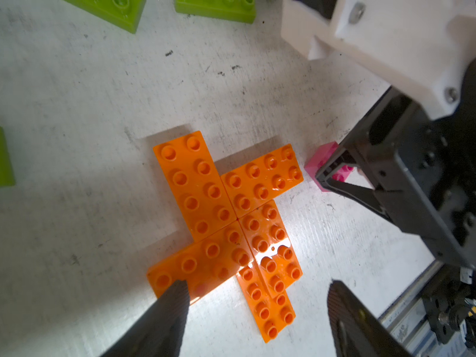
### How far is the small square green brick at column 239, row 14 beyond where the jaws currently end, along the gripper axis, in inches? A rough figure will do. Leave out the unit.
5

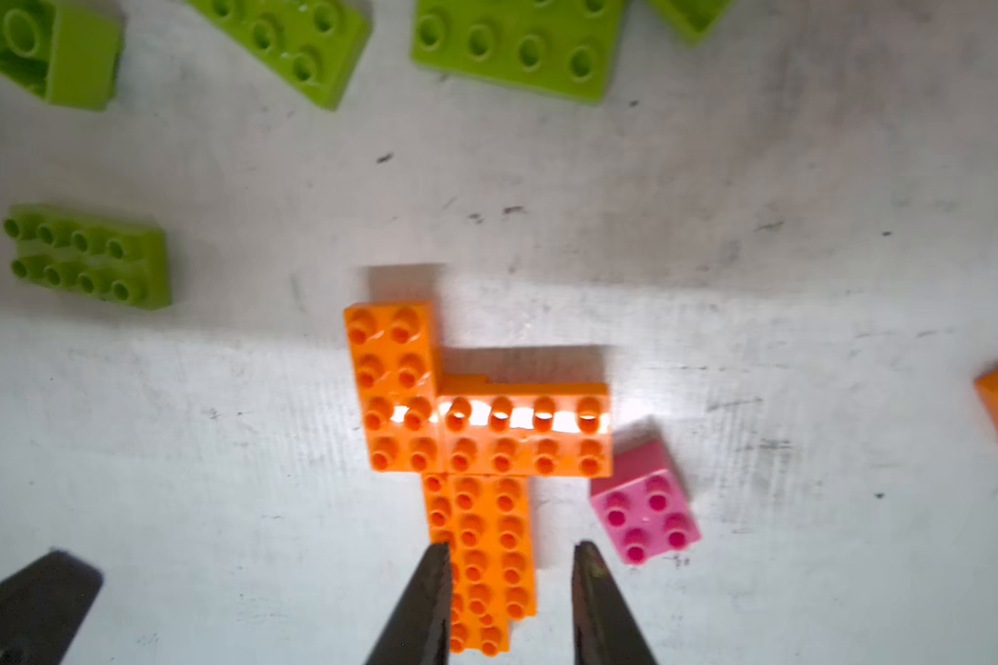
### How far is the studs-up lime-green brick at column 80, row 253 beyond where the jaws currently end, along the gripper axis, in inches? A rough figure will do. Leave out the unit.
4

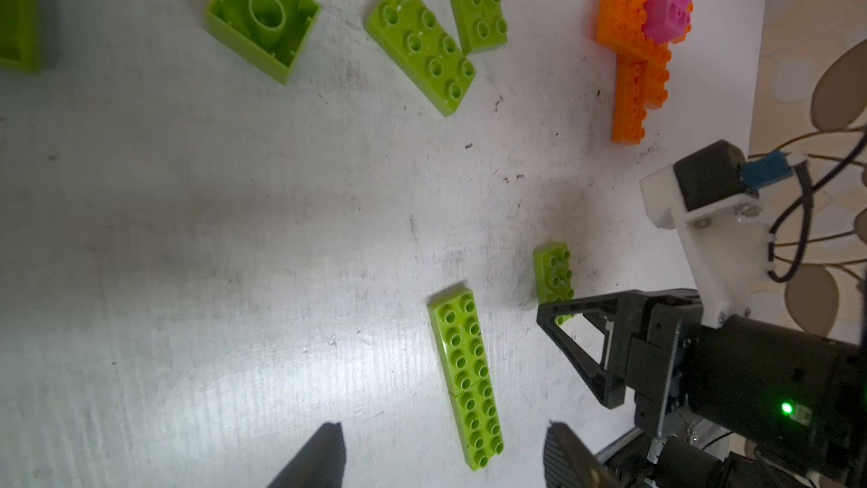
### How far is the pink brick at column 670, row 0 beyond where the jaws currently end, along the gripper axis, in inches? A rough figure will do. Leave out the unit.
10

